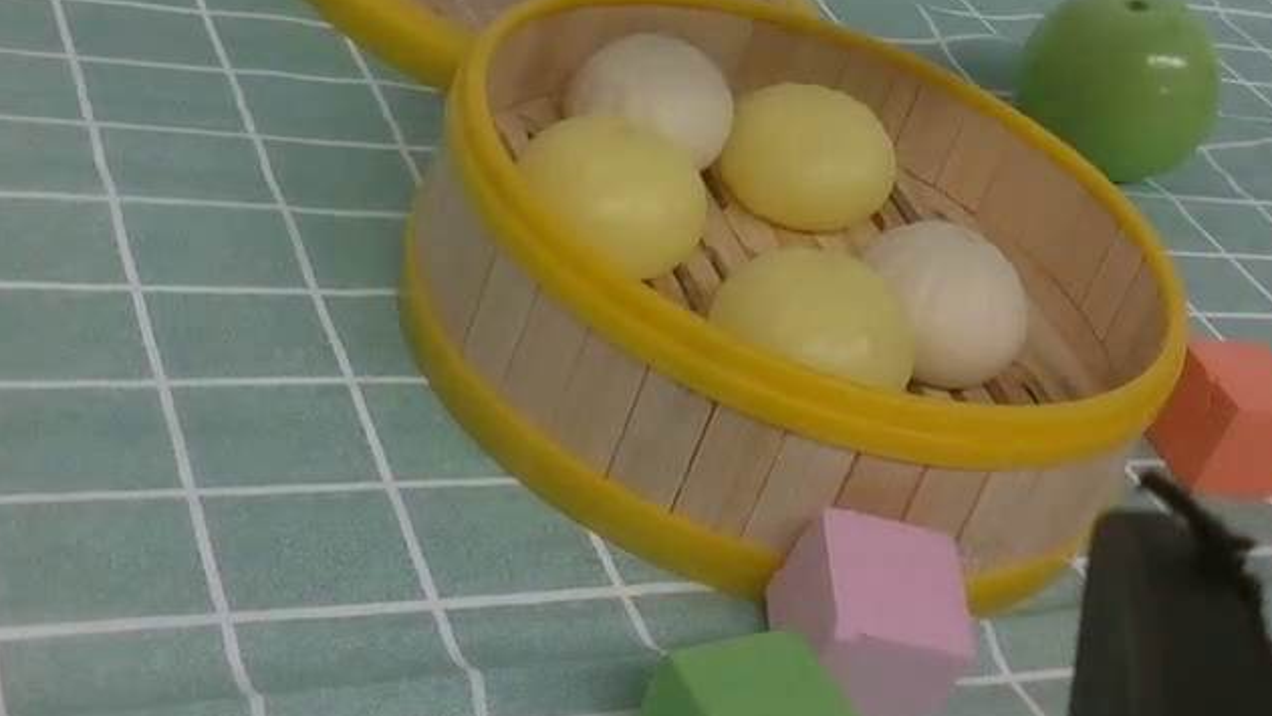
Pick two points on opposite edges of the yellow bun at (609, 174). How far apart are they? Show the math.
Real size ≈ 5.1 cm
Opposite edges: (558, 123), (689, 254)
Size in the image = √((689 − 558)² + (254 − 123)²) = 185 px
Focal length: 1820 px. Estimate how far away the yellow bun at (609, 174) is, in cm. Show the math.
Distance = focal length × real size / size in the image = 1820 × 5.1 / 185 = 50.2 cm
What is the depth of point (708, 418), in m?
0.434
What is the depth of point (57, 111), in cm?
53.3
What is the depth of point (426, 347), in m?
0.484
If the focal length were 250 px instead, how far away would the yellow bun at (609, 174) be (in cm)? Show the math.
Distance = focal length × real size / size in the image = 250 × 5.1 / 185 = 6.9 cm
